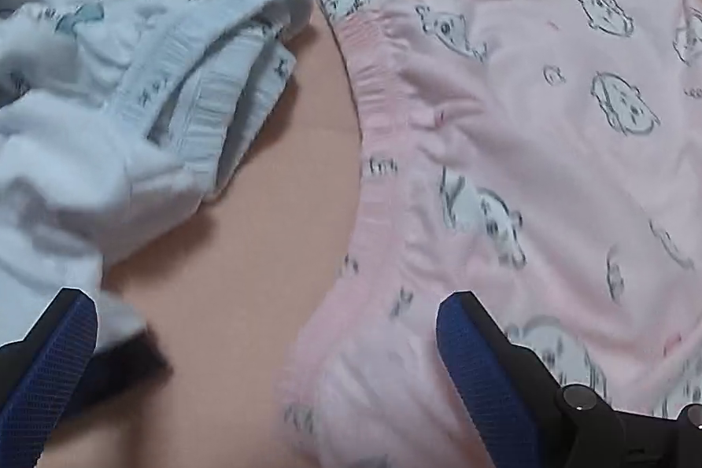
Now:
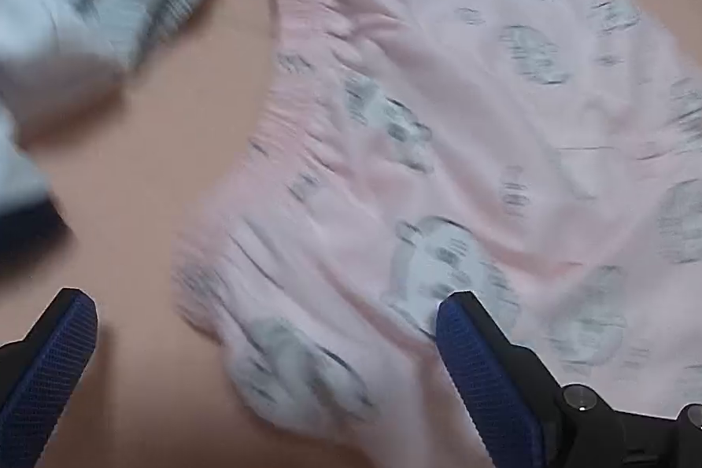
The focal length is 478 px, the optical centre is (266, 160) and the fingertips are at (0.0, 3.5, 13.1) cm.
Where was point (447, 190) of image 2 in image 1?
[549, 286]
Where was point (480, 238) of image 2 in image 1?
[584, 332]
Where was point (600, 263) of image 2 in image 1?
out of view
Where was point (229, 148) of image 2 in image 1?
[323, 267]
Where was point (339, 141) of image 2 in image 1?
[433, 247]
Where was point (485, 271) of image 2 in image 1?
[584, 364]
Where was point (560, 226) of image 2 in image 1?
[663, 303]
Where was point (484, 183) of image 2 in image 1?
[586, 272]
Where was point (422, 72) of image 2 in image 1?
[510, 156]
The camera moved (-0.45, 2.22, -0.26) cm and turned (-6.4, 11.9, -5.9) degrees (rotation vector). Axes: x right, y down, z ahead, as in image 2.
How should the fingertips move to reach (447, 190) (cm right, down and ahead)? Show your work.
Same point in image 1: (549, 286)
Lens distortion: too large to triangulate
Depth ≈ 16.1 cm
Right of the camera ≈ 6.4 cm
Down from the camera ≈ 1.1 cm
Offset = (right, down, depth) − fingertips = (6.4, 1.1, 16.1) − (0.0, 3.5, 13.1) = (6.4, -2.4, 3.0) cm
Between the fingers? no
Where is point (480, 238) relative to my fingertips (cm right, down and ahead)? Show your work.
Same point in image 1: (584, 332)
Lens distortion: too large to triangulate
Depth ≈ 15.5 cm
Right of the camera ≈ 7.5 cm
Down from the camera ≈ 2.8 cm
Offset = (right, down, depth) − fingertips = (7.5, 2.8, 15.5) − (0.0, 3.5, 13.1) = (7.5, -0.7, 2.4) cm
Between the fingers? no
